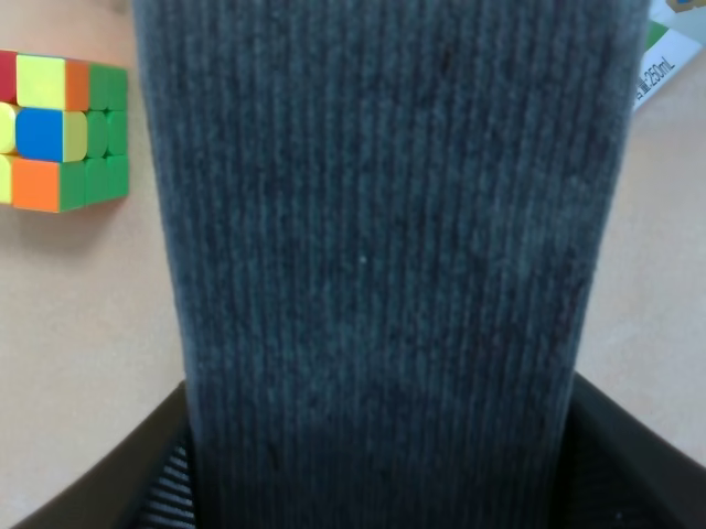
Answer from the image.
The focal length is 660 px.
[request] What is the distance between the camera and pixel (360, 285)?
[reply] 9.0 cm
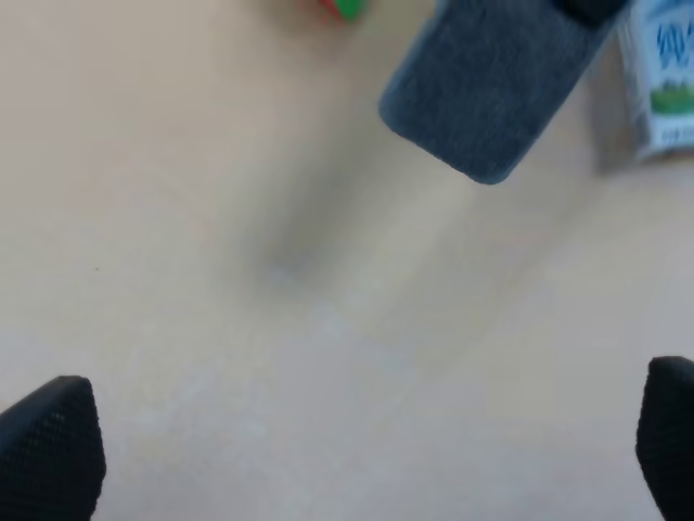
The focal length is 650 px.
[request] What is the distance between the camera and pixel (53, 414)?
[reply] 10.3 cm
